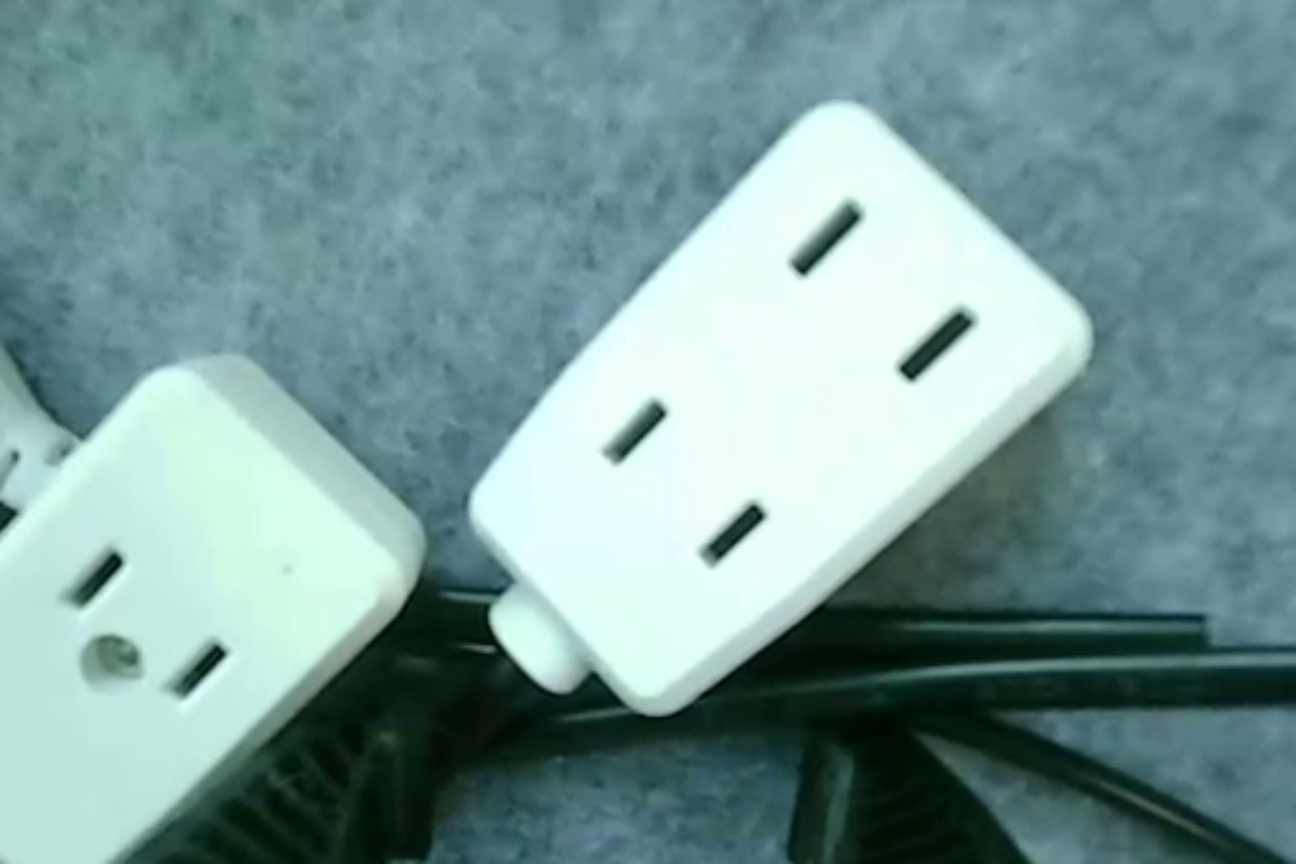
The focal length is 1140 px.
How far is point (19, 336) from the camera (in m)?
0.171
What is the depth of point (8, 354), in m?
0.172
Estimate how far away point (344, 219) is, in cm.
15.7
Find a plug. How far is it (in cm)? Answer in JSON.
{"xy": [842, 339], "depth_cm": 11.1}
